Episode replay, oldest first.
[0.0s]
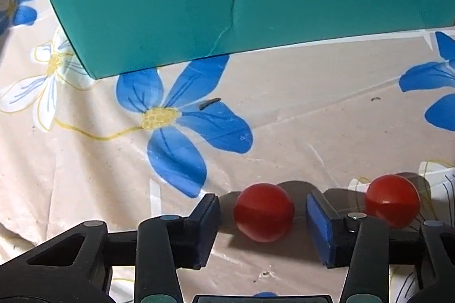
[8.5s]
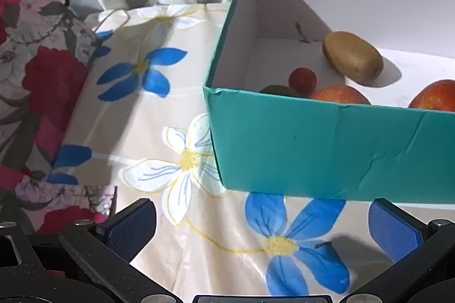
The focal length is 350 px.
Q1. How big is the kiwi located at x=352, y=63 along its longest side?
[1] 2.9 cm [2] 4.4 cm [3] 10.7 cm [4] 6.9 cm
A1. 4

